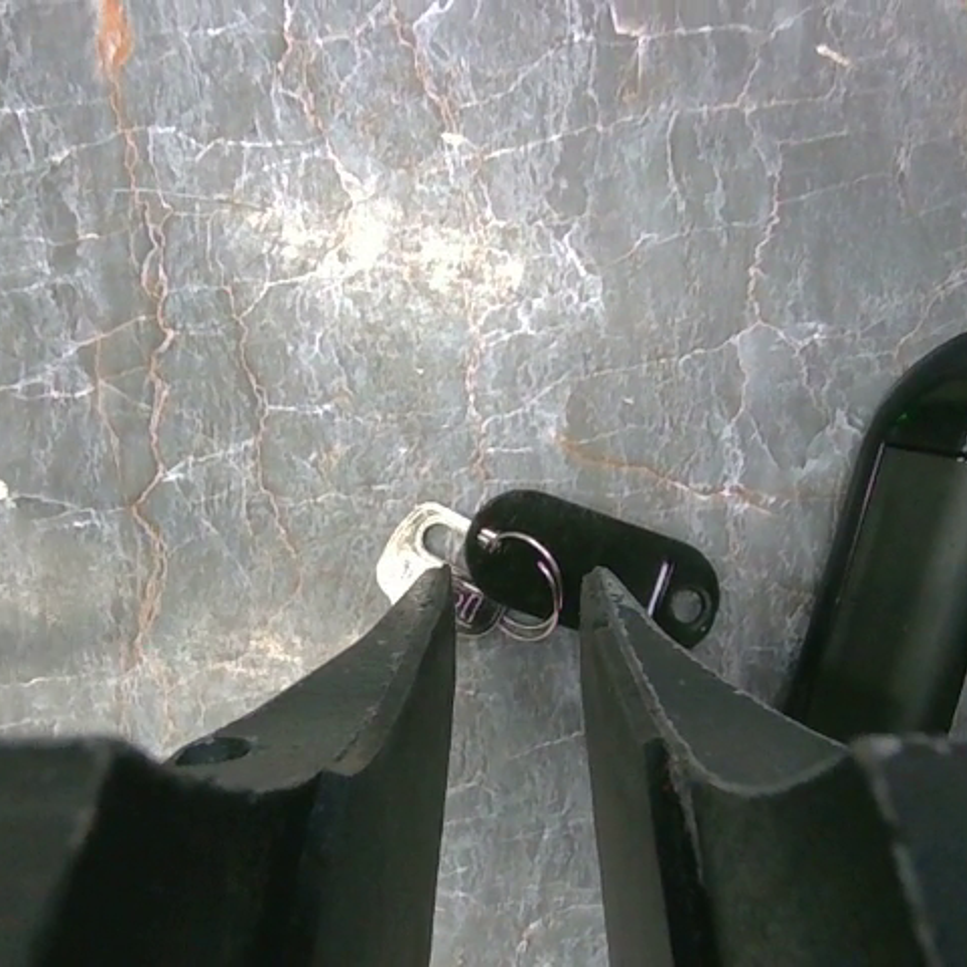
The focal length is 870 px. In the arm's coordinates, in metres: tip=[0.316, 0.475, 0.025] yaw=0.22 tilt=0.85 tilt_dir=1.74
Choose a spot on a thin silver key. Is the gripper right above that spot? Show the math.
Thin silver key: pixel (413, 528)
Where the gripper would land: (513, 576)
Error right in the picture ≈ -0.017 m
Error up in the picture ≈ 0.009 m
Picture right, in the arm's axes = (cos(yaw), sin(yaw)) = (cos(0.22), sin(0.22)) = (0.976, 0.218)
Picture up, in the arm's axes = (-sin(yaw), cos(yaw)) = (-0.218, 0.976)
Move = error right × picture right + error up × picture up = -0.017 × (0.976, 0.218) + 0.009 × (-0.218, 0.976) = (-0.019, 0.005) m
Goal = tip + move = (0.316, 0.475) + (-0.019, 0.005) = (0.297, 0.480) m
Distance to move = √((-0.019)² + 0.005²) = 0.01965 m
Lined up (within 0.02 m)? 0.01965 < 0.02, so yes
